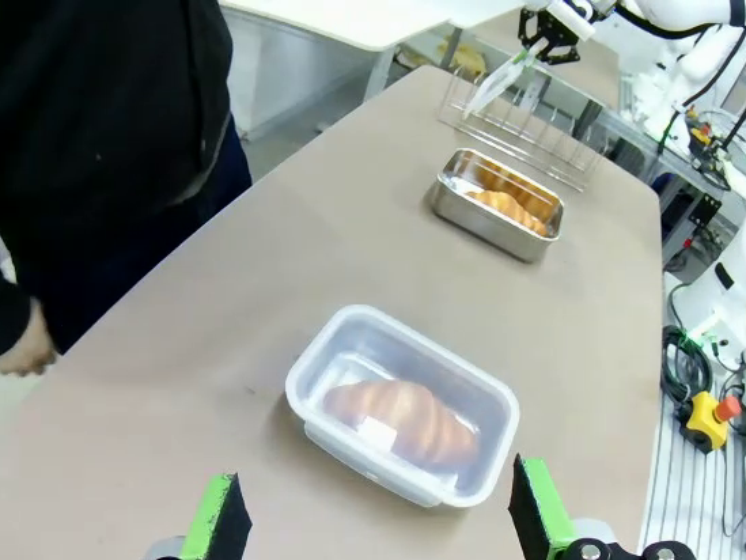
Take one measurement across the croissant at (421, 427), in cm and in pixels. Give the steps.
Physical span ≈ 13.4 cm
Edges: (350, 385), (473, 458)
Apparent span = √((473 - 350)² + (458 - 385)²) = 143 px
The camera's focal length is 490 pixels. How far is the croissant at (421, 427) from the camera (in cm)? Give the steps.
Distance from the camera = focal length · physical span / apparent span = 490 · 13.4 / 143 = 45.9 cm
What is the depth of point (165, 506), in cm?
36.5
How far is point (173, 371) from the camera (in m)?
0.439
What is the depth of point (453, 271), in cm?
61.4
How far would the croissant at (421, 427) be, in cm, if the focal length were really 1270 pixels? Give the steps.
Distance from the camera = focal length · physical span / apparent span = 1270 · 13.4 / 143 = 119.0 cm
